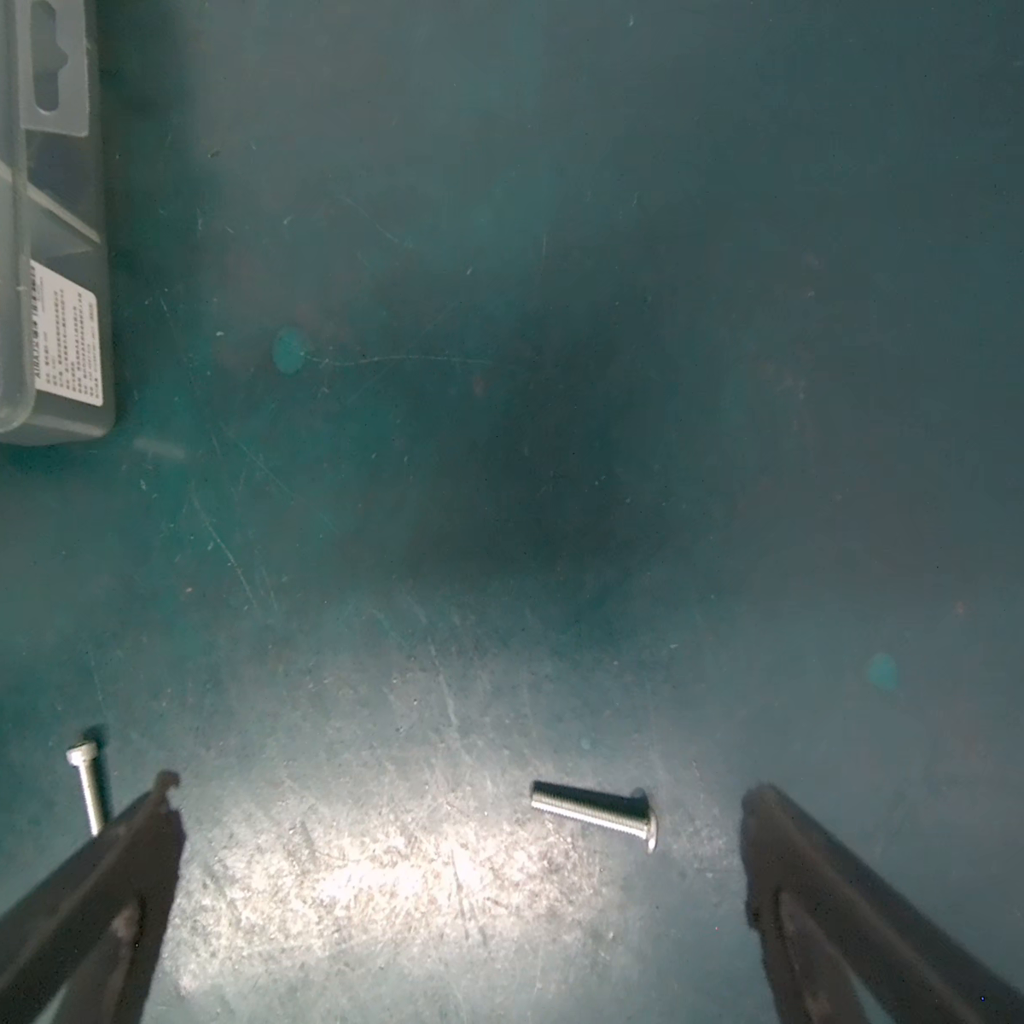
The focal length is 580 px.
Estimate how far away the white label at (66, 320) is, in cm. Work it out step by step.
Real size ≈ 3.5 cm
Edges: (66, 278), (68, 398)
Size in the image = √((68 − 66)² + (398 − 278)²) = 120 px
Depth = focal length × real size ÷ size in the image = 580 × 3.5 ÷ 120 = 16.9 cm
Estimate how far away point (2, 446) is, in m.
0.207
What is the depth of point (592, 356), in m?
0.190
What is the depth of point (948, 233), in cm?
18.2
